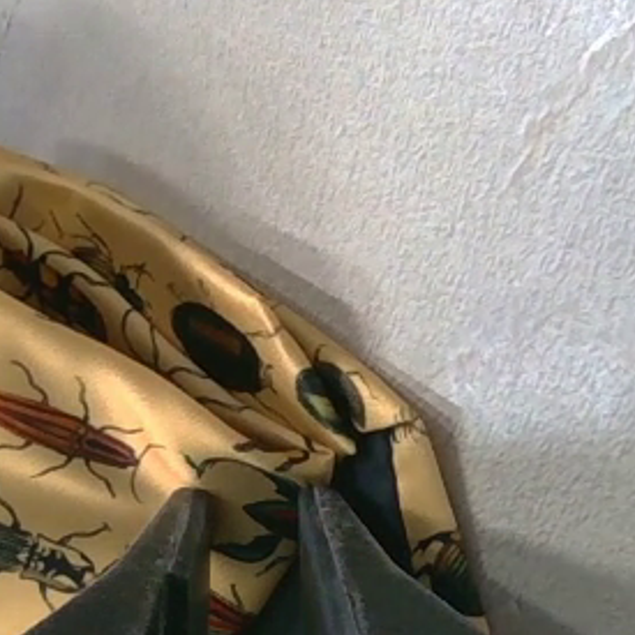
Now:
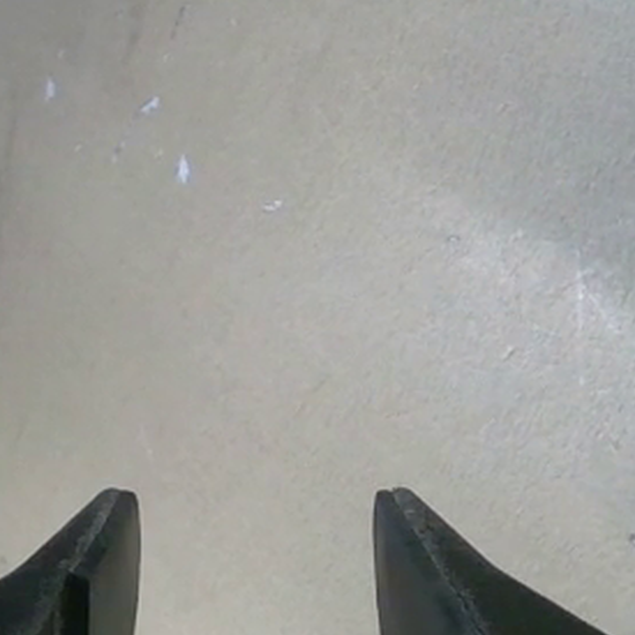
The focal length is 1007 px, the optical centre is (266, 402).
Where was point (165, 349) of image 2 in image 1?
hidden
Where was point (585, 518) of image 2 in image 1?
out of view
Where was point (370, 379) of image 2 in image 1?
hidden
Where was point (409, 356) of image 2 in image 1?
hidden
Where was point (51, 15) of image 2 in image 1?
out of view
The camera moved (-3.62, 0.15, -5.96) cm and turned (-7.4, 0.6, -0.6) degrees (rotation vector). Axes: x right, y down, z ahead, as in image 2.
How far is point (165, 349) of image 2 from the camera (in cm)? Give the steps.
Same point in image 1: hidden, so can't triangulate
Estimated depth ≈ 29.8 cm
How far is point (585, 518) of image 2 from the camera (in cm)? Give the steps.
Same point in image 1: out of view, so can't triangulate
Estimated depth ≈ 20.0 cm
